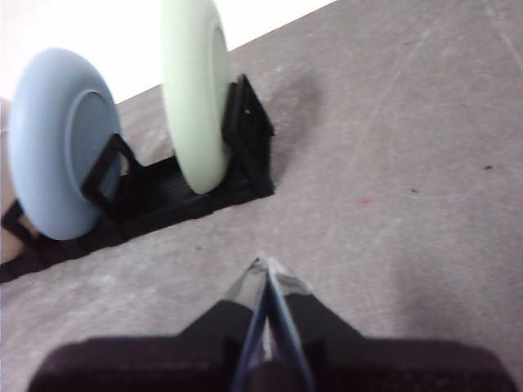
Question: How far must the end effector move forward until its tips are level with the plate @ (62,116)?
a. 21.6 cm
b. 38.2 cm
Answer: a

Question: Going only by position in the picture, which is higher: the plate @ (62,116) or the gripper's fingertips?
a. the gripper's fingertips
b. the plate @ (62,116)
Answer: b

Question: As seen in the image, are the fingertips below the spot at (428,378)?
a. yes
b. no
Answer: b

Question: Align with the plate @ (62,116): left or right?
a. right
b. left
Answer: b

